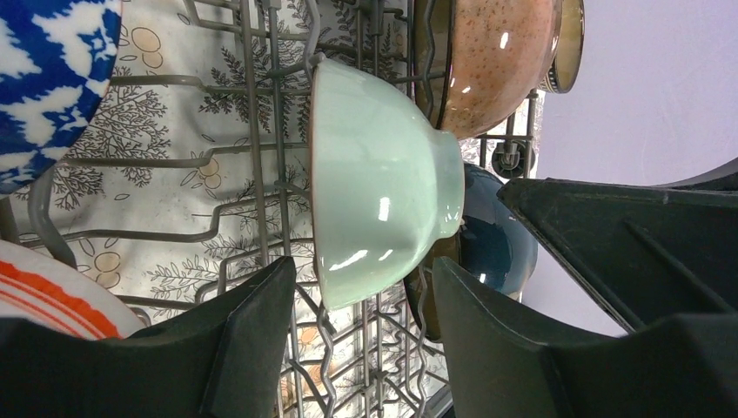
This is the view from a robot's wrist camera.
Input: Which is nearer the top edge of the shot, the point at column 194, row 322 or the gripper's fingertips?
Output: the gripper's fingertips
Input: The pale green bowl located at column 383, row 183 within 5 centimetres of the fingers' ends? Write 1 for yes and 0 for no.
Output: 1
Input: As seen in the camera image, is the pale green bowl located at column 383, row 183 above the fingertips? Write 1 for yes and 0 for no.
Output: 1
